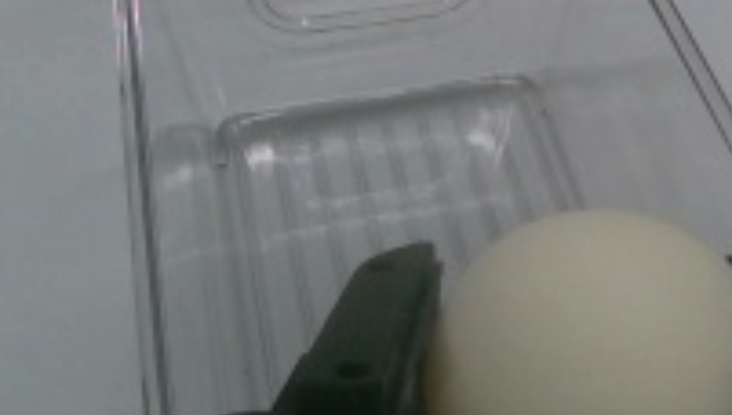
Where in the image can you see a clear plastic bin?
[362, 56]

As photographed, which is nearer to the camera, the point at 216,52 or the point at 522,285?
the point at 522,285

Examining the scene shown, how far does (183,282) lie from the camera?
0.20m

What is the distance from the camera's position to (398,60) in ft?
0.77

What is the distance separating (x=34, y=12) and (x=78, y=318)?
10.4 cm

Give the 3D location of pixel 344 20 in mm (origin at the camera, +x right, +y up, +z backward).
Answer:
(-4, 47, -207)

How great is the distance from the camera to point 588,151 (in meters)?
0.21

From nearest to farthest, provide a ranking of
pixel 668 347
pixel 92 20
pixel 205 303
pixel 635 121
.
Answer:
pixel 668 347, pixel 205 303, pixel 635 121, pixel 92 20

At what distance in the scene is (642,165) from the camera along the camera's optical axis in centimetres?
21.2

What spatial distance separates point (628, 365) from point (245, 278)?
0.15 meters

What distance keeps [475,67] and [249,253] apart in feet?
0.28

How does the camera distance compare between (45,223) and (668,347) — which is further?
(45,223)

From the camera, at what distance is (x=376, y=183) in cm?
21.4

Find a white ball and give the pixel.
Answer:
(599, 376)

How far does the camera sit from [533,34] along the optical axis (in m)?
0.24

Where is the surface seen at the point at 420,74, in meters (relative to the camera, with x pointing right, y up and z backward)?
(0.017, 0.038, -0.233)

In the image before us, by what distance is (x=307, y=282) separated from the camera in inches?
7.83

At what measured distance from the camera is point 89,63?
0.798 ft
